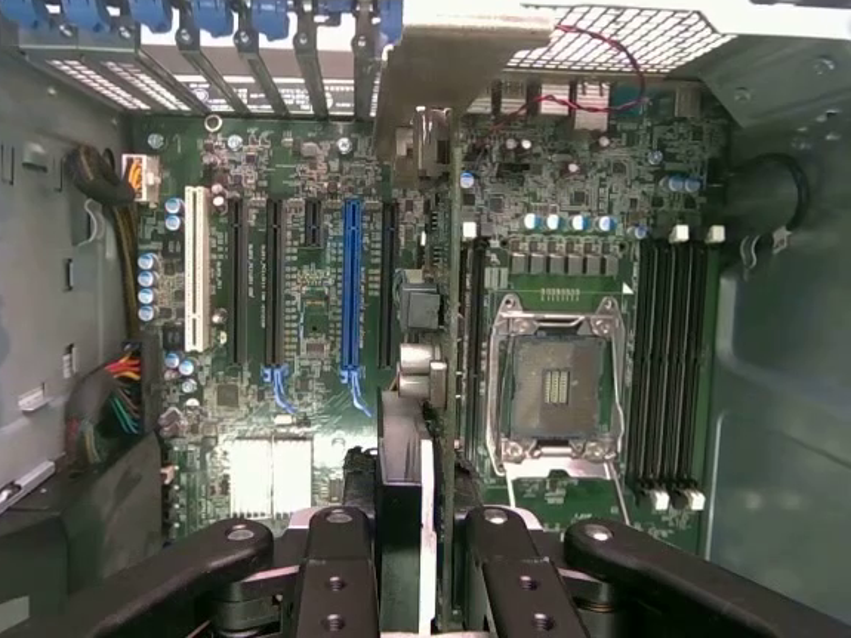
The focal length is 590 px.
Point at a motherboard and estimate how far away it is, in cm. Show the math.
Pixel: (293, 264)
Endpoints: (143, 305), (711, 318)
Size in pixels = sqrt((711 - 143)**2 + (318 - 305)**2) = 568 px
Physical size ~ 31.3 cm
Depth = focal length * physical size / size in pixels = 590 * 31.3 / 568 = 32.5 cm
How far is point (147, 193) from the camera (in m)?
0.29
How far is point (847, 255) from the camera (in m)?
0.24
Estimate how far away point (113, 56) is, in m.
0.21
